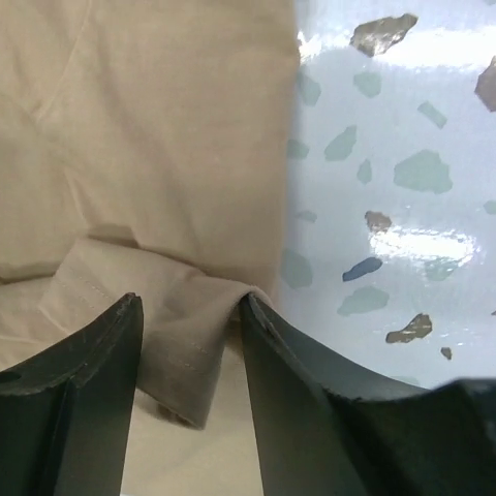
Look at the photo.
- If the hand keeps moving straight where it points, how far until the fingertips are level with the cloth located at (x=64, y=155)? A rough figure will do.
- Approximately 0.06 m.
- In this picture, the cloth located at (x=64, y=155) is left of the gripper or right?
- Left, no doubt.
